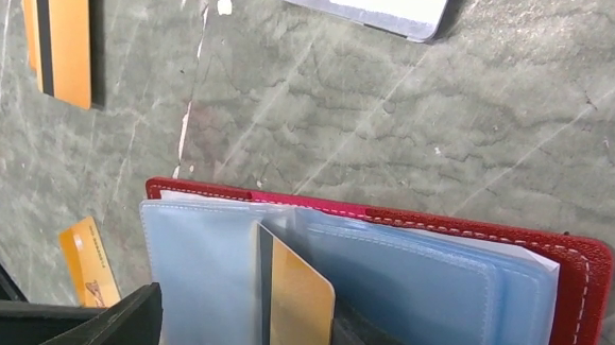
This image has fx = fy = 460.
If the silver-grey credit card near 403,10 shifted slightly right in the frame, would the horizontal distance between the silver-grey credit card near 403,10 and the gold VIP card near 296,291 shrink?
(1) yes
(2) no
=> (2)
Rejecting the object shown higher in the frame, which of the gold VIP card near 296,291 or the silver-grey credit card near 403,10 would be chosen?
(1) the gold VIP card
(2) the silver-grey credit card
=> (1)
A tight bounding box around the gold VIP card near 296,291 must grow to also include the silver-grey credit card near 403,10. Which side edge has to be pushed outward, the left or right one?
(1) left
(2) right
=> (2)
